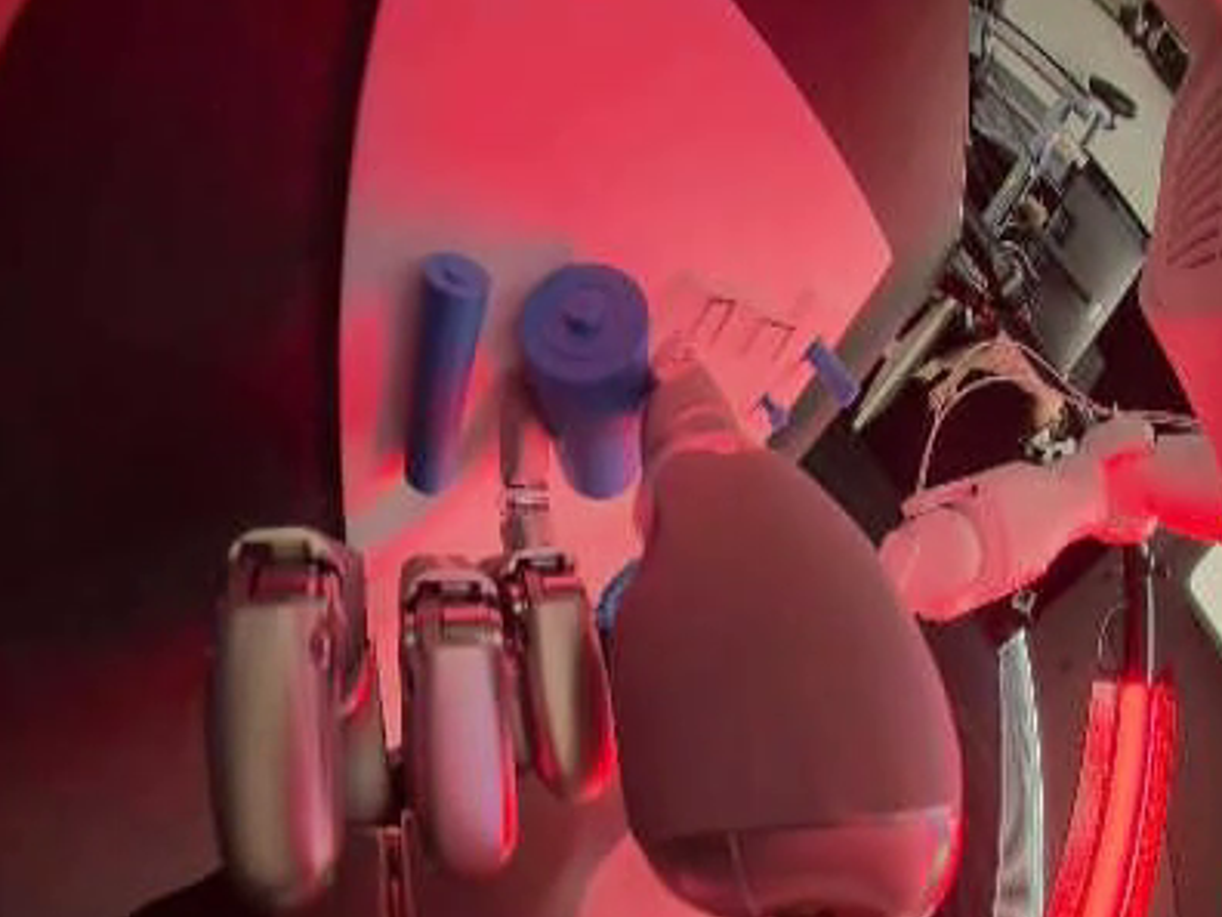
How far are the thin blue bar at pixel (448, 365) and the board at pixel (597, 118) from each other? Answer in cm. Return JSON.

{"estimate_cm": 5.6}

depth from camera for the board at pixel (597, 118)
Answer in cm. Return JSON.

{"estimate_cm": 7.8}

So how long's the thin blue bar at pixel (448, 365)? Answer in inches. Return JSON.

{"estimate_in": 1.9}

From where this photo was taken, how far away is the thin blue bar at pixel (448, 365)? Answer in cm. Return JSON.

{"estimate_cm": 8.0}

